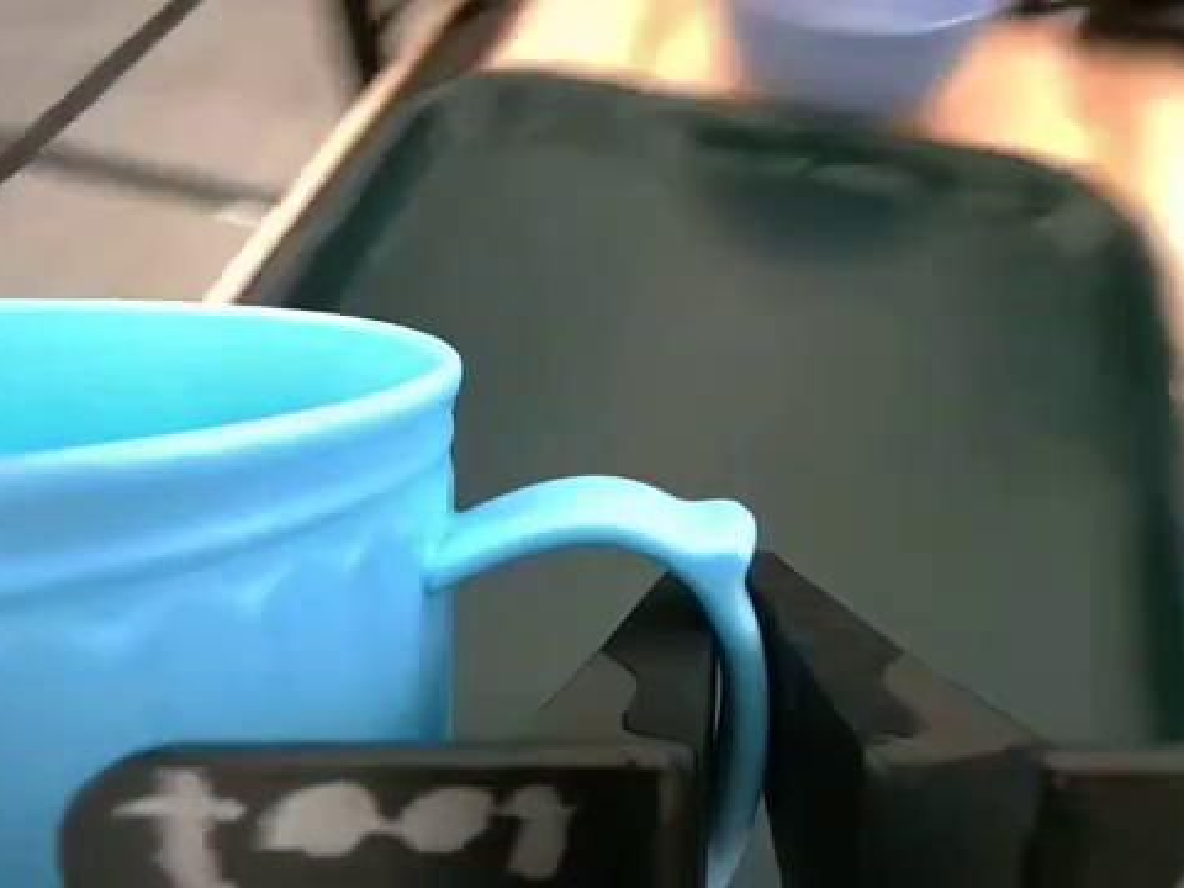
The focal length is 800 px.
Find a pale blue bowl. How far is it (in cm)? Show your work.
Location: (844, 57)
Edge pixels: (741, 57), (960, 57)
Apparent size = 960 − 741 = 219 px
Physical size ≈ 10.2 cm
Distance from the camera = focal length × physical size / apparent size = 800 × 10.2 / 219 = 37.3 cm
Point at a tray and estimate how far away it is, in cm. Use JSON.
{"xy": [807, 316], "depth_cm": 33.8}
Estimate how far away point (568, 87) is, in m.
0.393
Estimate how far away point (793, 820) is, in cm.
7.7
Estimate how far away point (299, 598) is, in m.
0.082
